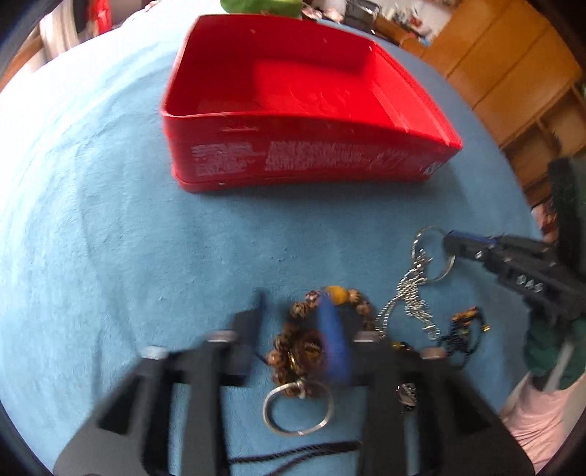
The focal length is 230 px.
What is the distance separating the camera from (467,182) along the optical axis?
10.13 inches

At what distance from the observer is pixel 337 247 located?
0.511 ft

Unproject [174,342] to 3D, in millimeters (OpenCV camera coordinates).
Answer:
(-69, 57, 107)

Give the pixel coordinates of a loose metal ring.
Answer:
(296, 406)

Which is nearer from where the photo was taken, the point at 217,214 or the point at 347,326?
the point at 347,326

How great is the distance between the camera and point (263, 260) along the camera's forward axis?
13.8 centimetres

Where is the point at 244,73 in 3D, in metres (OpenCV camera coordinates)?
(-0.058, -0.192, 0.199)

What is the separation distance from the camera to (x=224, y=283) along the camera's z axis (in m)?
0.13

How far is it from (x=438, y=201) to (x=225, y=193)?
21.9cm

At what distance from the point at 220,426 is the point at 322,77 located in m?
0.33

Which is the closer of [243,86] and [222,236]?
[222,236]

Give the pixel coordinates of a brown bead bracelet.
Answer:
(293,340)

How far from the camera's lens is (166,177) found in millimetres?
136

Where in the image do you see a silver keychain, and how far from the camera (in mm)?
(414, 293), 163 mm

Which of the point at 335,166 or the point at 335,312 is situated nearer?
the point at 335,312

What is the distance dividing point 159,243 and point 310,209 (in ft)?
0.34

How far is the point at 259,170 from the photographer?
0.14 m

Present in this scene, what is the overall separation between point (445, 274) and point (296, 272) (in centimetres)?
14.9

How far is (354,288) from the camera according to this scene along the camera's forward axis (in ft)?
0.48

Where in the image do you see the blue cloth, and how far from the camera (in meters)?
(109, 256), 0.108 meters

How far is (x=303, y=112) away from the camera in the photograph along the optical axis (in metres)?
0.20
